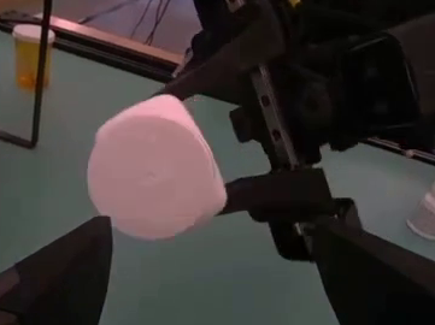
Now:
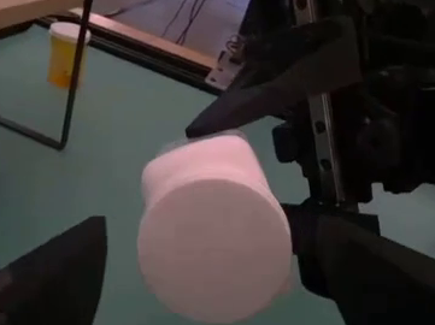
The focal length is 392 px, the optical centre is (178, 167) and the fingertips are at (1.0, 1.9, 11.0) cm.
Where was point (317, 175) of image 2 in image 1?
[272, 146]
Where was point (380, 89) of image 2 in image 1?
[312, 61]
